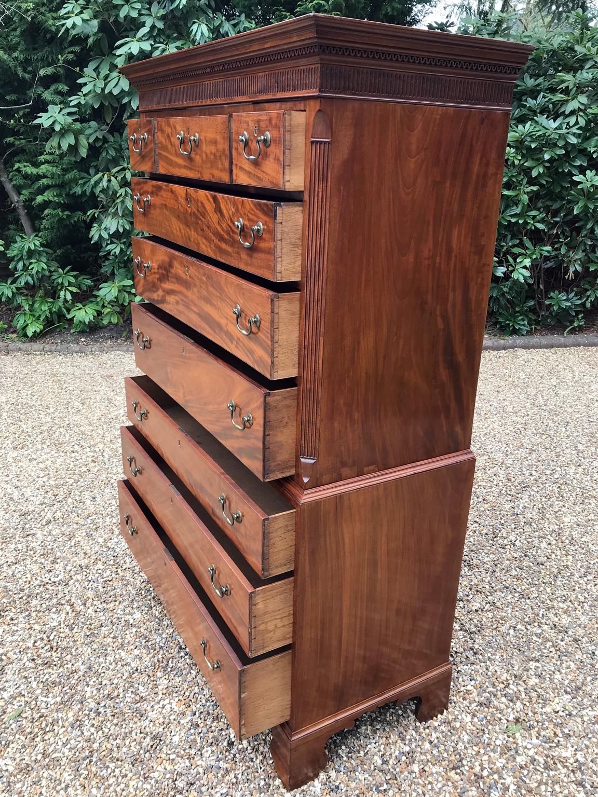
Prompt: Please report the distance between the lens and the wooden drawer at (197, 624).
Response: 2.78 m

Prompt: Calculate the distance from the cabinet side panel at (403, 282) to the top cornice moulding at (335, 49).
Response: 0.59 m

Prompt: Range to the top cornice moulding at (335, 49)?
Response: 2.00 m

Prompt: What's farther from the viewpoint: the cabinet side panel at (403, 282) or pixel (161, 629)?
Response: pixel (161, 629)

